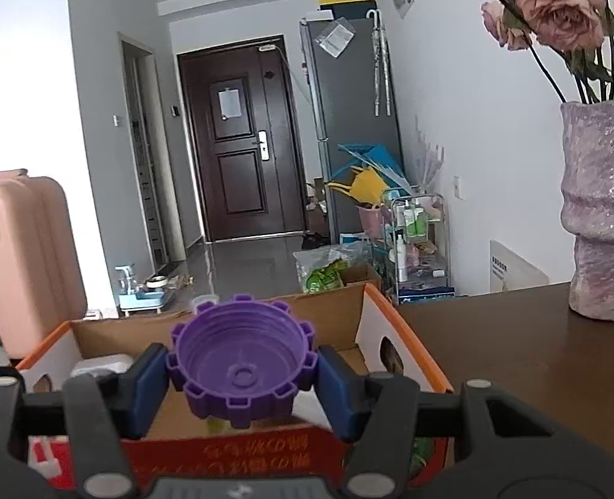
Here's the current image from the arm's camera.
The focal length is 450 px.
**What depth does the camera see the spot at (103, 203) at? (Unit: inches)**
Maybe 110.7 inches.

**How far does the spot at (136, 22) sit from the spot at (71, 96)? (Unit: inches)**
Straight line: 60.5 inches.

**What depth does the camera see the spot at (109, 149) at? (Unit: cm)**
The depth is 294.1 centimeters.

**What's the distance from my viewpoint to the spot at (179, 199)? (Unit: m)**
Its depth is about 4.297 meters.

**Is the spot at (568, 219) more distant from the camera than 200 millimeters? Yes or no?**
yes

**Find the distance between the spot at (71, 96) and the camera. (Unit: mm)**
It's about 2486 millimeters away.

